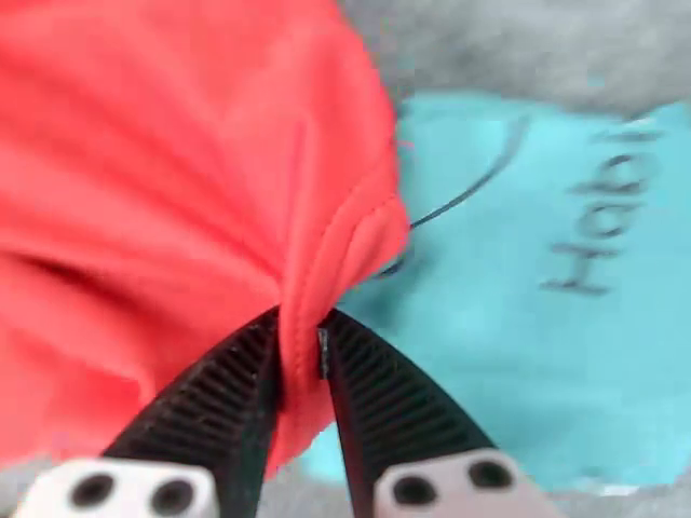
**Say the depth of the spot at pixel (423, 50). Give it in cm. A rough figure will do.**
about 15 cm

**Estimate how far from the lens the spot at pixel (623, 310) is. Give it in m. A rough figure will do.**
about 0.16 m

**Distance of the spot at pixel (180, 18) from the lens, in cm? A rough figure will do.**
about 14 cm

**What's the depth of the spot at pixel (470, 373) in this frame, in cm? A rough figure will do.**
about 18 cm

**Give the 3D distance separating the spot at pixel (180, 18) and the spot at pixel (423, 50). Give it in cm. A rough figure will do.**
about 7 cm

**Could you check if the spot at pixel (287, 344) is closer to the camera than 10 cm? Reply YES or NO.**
NO

